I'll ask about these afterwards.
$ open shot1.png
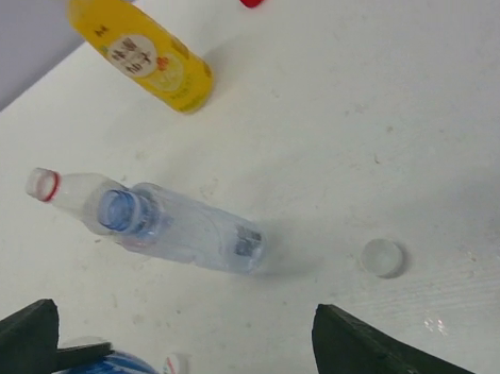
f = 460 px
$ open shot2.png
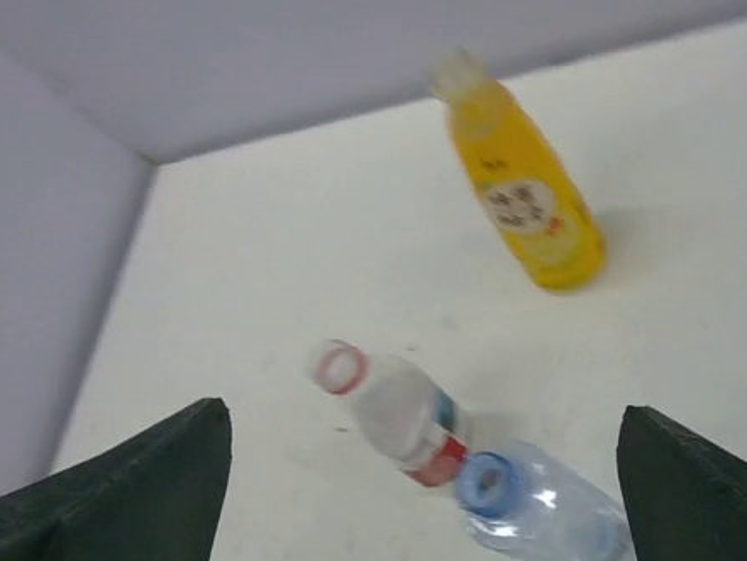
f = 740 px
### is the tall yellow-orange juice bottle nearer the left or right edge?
right

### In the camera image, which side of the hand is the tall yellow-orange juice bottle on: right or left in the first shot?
left

